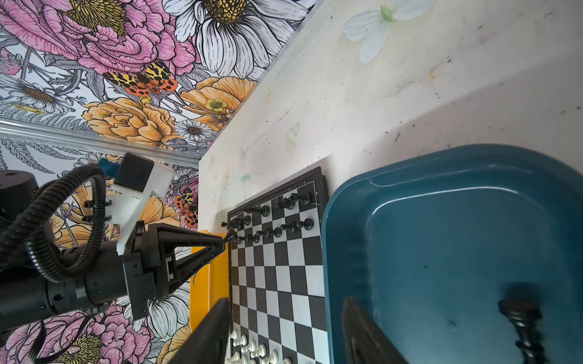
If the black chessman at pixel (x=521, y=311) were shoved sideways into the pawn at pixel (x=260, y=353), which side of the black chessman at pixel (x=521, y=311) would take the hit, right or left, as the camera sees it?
left
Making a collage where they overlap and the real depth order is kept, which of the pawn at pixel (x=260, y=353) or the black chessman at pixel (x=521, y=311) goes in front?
the black chessman
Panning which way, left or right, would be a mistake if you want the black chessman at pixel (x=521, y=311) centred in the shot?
left
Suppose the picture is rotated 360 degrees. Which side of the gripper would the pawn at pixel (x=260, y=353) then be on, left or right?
left
